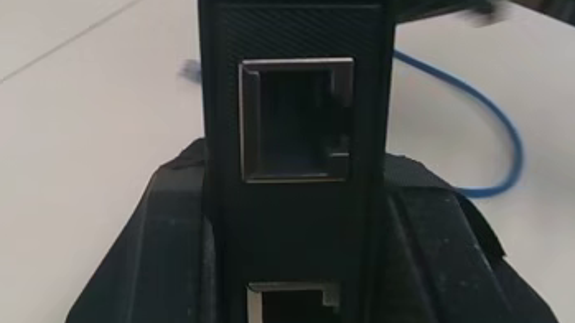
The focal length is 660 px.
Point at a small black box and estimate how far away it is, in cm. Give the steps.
Position in the image: (295, 7)
Edges: (208, 159), (383, 159)
Apparent size = 383 - 208 = 175 px
True size: about 2.0 cm
Depth = focal length * true size / apparent size = 660 * 2.0 / 175 = 7.5 cm
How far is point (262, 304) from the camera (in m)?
0.078
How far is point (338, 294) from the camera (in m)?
0.077
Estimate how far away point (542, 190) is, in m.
0.393
